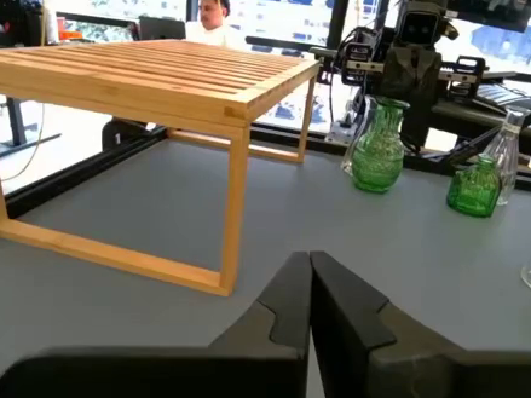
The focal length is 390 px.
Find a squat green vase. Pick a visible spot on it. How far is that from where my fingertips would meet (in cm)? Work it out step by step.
Where the fingertips would meet: at (305, 267), depth ≈ 11.0 cm
Squat green vase: at (377, 156), depth ≈ 56.2 cm
Forward = object depth - fingertip depth = 56.2 - 11.0 = 45.2 cm
Right of the fingertips ≈ 14.5 cm
Down from the fingertips ≈ -8.0 cm
Total distance = √(forward² + right² + down²) = √(45.2² + 14.5² + (-8.0)²) = 48.1 cm
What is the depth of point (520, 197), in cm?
64.7
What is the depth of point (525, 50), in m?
2.920
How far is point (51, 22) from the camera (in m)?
2.090
